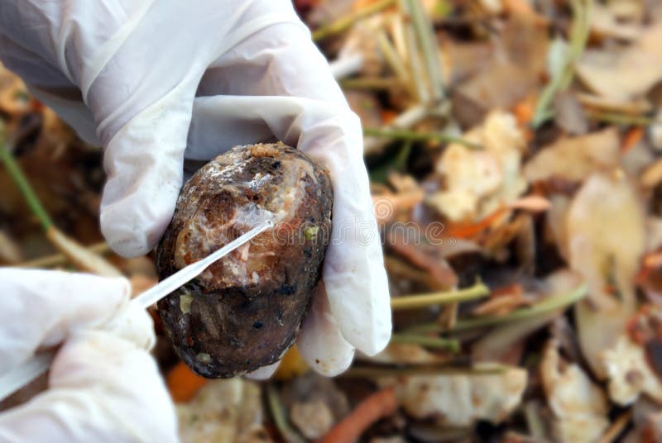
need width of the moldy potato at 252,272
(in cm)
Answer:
4.6cm
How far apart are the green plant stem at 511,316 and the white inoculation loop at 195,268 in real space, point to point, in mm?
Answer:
164mm
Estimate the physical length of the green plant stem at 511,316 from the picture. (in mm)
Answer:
76mm
